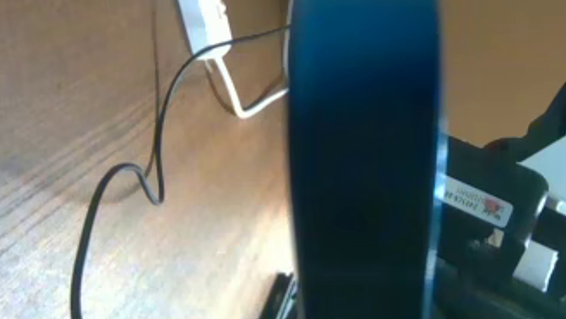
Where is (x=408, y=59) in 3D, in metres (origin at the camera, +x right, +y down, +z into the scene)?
(0.012, -0.009, 0.050)

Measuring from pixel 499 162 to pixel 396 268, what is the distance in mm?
124

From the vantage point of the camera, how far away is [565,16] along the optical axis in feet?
2.602

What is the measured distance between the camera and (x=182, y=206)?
1.882 ft

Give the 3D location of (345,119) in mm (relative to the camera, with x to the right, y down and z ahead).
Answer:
(6, -4, 52)

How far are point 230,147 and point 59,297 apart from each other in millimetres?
294

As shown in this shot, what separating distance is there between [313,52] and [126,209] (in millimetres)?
464

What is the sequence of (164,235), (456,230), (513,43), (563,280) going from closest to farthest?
(456,230), (563,280), (164,235), (513,43)

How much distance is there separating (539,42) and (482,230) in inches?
29.99

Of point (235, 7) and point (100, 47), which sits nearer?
point (100, 47)

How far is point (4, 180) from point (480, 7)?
2.293ft

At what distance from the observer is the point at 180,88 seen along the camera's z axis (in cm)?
58.5

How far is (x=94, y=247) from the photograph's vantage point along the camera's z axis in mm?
458

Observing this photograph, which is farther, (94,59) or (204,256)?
(204,256)

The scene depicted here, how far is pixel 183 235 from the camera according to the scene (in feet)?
1.885

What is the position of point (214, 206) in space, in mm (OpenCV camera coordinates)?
(-70, 49, 637)

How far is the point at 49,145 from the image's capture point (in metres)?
0.420

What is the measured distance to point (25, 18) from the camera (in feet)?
1.328

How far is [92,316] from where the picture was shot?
1.486ft

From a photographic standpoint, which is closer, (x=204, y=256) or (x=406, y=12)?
(x=406, y=12)

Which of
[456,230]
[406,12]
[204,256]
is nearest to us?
[406,12]

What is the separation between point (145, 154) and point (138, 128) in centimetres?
2.4

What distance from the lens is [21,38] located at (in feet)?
1.316
